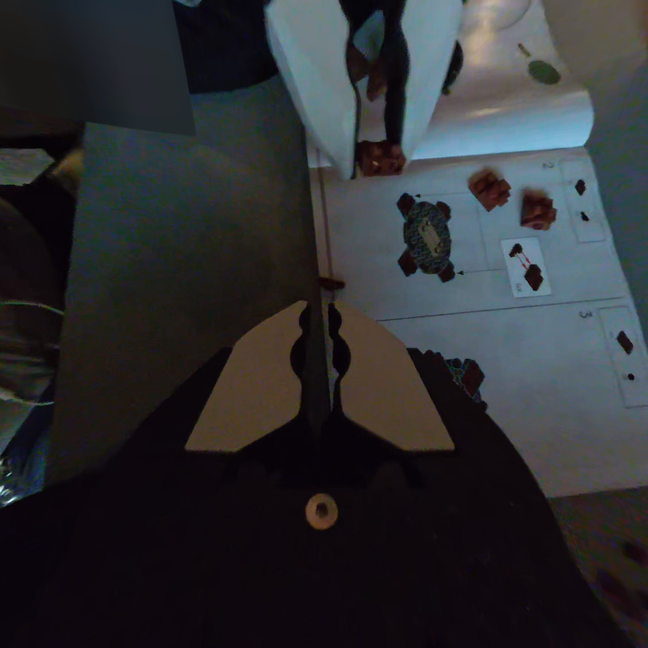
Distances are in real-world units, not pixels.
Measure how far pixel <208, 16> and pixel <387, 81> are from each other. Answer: approx. 14.4 centimeters
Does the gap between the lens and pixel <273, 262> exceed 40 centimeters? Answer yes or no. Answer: no
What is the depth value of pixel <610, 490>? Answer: approx. 13.7 centimeters
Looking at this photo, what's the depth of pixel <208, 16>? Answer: approx. 16.5 centimeters
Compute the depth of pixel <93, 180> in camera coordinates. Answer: approx. 16.5 centimeters
